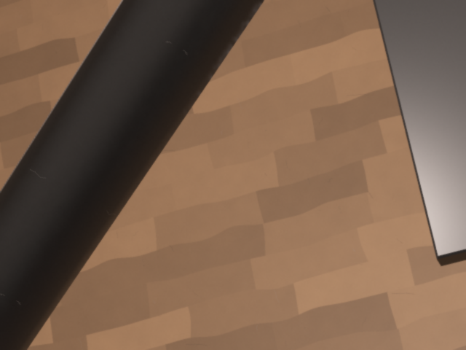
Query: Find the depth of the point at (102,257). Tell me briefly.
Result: Roughly 1.81 meters.
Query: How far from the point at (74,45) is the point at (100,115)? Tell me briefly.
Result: Straight line: 1.54 meters.
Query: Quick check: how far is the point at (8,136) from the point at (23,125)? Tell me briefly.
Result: Close to 0.03 meters.
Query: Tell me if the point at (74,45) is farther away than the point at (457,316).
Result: Yes
